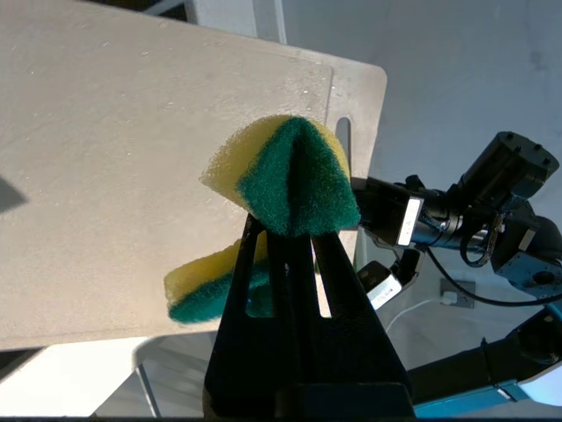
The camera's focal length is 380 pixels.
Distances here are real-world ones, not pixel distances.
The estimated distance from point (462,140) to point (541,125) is 9.5 cm.
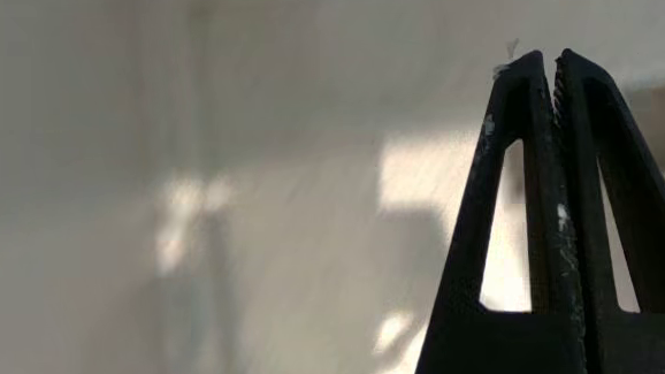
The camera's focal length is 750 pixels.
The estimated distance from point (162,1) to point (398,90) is 13.4 cm.
